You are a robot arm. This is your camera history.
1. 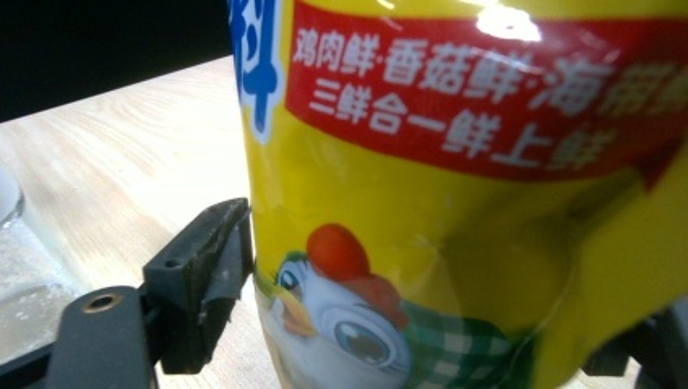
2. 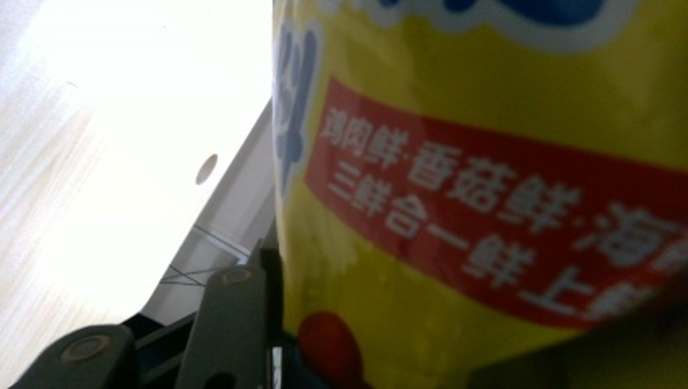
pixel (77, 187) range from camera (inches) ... 8.2
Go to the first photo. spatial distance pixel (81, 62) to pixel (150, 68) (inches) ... 3.8
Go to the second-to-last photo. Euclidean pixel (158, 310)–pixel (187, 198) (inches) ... 7.6
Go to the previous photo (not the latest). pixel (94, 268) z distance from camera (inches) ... 7.7
